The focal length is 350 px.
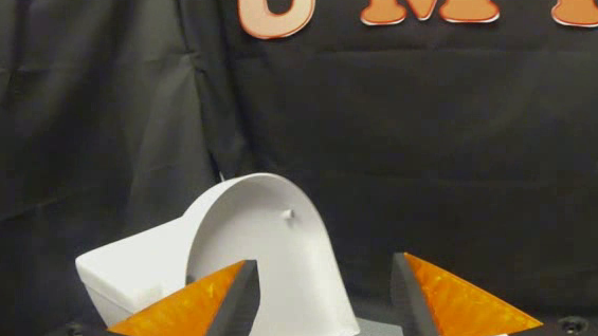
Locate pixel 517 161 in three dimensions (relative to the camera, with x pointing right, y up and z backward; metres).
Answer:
(0.607, 0.005, -0.837)

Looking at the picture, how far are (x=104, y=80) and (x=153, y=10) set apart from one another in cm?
39.4

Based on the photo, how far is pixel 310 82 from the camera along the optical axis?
3.583 ft

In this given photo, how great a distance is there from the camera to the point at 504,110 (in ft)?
2.693

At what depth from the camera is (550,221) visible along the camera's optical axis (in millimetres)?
819

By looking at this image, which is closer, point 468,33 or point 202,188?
point 468,33

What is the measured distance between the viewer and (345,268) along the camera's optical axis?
1.219m

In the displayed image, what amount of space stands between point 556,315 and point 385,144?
36.98 inches

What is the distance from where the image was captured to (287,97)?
115.4 centimetres

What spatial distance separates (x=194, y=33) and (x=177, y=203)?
75.5 cm

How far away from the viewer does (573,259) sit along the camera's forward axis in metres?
0.796

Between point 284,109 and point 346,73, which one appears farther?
point 284,109

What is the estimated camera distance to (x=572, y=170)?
75.8 cm

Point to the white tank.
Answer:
[131,273]

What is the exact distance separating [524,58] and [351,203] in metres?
0.743

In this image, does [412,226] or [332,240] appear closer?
[412,226]

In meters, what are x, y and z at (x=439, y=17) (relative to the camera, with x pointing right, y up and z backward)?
(0.395, 0.482, -0.832)

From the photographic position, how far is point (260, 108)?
1221mm
